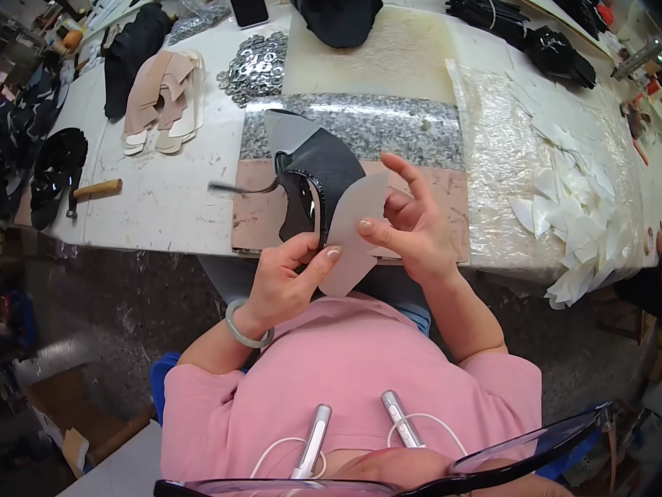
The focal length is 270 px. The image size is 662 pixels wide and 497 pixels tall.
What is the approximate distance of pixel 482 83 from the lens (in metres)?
0.402

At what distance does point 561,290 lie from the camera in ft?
1.363

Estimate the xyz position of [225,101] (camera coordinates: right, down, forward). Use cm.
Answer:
(-20.6, -29.0, 43.3)

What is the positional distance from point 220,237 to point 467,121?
19.13 inches

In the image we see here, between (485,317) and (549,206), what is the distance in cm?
30.4

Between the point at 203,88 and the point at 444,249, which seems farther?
the point at 203,88

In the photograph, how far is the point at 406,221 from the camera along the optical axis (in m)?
0.277

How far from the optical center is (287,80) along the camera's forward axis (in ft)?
1.327

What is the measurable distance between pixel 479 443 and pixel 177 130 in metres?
0.655

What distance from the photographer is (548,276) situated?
0.406 metres

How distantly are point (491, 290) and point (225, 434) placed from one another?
1.284 m

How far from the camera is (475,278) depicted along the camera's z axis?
3.666 ft

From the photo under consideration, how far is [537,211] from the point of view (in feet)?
1.287

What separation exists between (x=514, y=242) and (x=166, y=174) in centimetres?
68.0

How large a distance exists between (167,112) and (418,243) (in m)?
0.541

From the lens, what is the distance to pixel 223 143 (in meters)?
0.434

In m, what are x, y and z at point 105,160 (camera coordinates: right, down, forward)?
(-0.561, -0.221, 0.452)

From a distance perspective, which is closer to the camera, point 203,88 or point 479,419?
point 479,419

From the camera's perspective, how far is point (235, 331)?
0.280 metres

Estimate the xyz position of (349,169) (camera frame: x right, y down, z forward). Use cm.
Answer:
(1.8, -7.7, 24.8)
